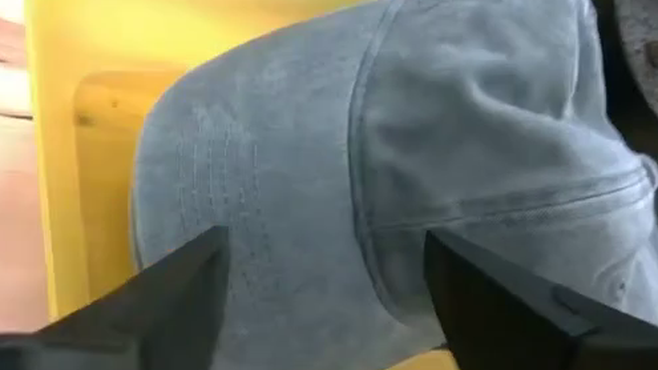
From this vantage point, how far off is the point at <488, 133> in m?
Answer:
Roughly 0.112 metres
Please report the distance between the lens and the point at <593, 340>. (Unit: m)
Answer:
Roughly 0.061 metres
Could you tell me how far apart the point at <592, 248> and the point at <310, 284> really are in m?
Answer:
Roughly 0.072 metres
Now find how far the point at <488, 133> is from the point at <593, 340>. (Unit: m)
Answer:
Roughly 0.062 metres
